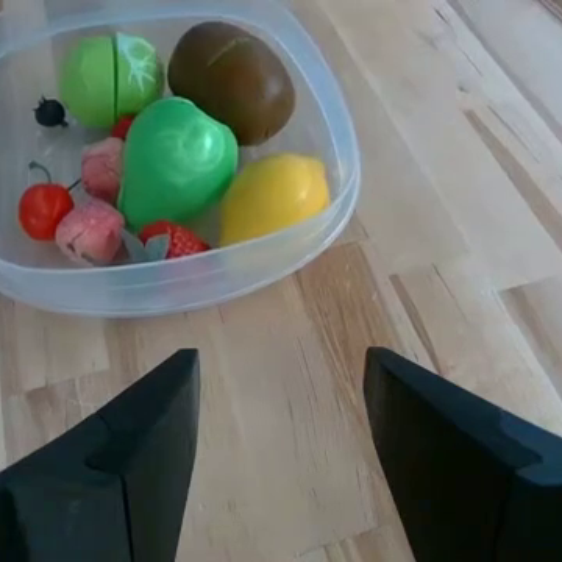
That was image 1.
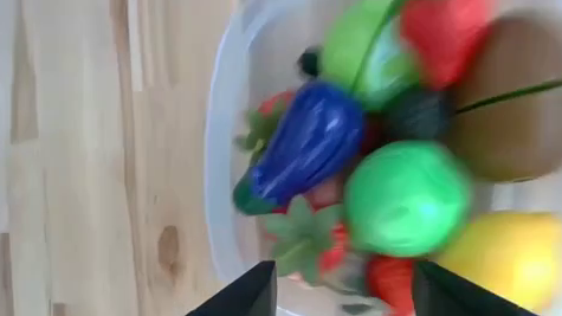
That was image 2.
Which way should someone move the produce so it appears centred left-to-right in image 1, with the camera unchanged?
right
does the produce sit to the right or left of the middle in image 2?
right
